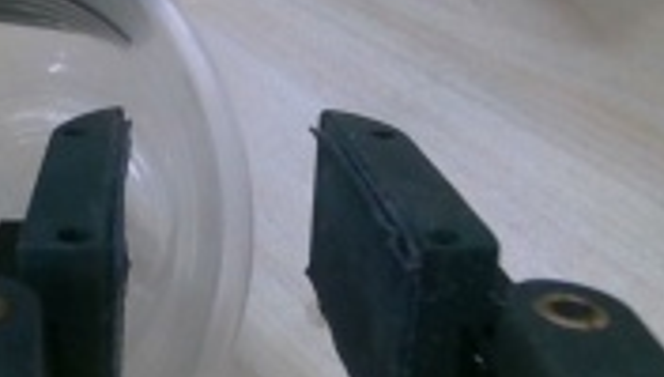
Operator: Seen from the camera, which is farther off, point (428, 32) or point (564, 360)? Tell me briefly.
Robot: Looks like point (428, 32).
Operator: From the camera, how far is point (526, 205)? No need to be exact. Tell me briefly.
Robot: 18 centimetres or so.
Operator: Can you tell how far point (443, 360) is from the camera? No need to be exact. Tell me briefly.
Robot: Roughly 8 centimetres from the viewpoint.
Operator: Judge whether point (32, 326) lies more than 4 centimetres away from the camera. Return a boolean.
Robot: true
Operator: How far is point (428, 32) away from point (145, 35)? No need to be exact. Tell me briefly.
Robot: ~12 centimetres
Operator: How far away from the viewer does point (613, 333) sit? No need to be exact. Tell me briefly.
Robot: About 7 centimetres.
